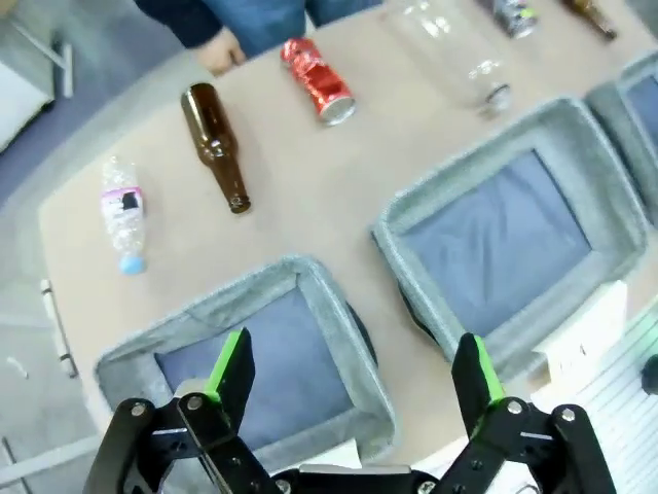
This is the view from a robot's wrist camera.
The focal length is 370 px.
[request] Is pixel <50, 262> less than 0.3m away from where the picture was taken?
A: No
B: Yes
[reply] A
[request] How far off is pixel <351, 290> from whoever took this picture?
A: 0.438m
B: 0.725m
[reply] A
[request] Determine whether pixel <168, 214> is positioned at a distance of less than 0.2m from the camera.
A: Yes
B: No
[reply] B
[request] Find the distance between pixel <326, 57> and the camera.
A: 0.487m
B: 0.345m
C: 0.244m
[reply] A
[request] Camera distance of pixel <59, 270>?
A: 1.055m
B: 0.333m
C: 0.719m
D: 0.490m
[reply] D
